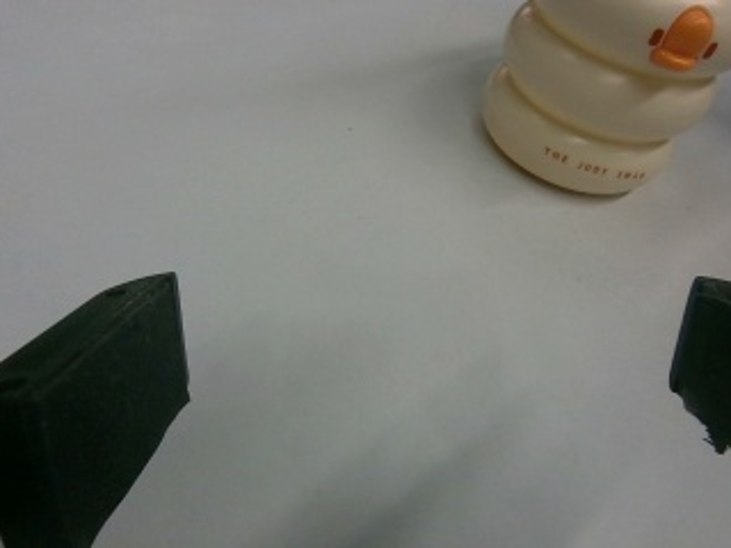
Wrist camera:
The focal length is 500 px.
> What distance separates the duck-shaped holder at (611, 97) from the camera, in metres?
0.206
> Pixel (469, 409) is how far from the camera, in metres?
0.166
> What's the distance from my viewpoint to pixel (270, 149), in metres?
0.234
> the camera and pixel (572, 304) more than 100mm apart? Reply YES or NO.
YES.
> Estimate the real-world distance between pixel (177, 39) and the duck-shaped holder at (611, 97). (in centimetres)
22.9
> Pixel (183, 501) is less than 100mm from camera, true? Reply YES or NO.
NO.
